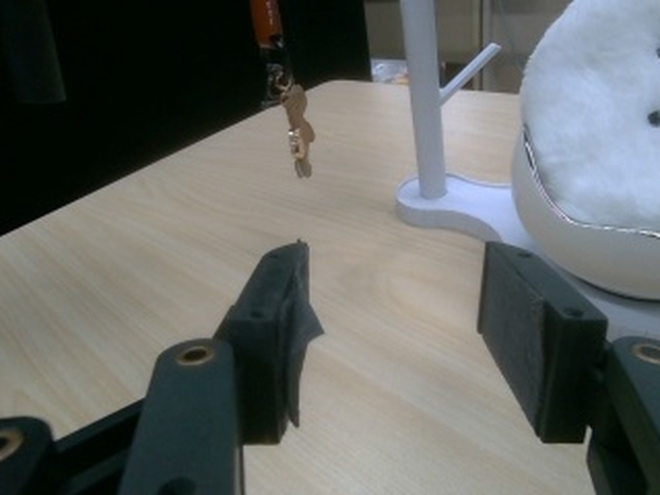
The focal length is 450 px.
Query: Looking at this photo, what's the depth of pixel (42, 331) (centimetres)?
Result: It's roughly 31.6cm from the lens.
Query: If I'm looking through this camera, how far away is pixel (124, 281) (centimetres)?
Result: Roughly 34.6cm.
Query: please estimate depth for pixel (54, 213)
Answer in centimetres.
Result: Roughly 47.2cm from the viewpoint.
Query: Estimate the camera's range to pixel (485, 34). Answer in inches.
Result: Around 64.1in.
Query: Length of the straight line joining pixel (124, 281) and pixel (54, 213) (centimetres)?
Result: It comes to 18.9cm.
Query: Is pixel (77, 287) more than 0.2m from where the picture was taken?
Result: Yes
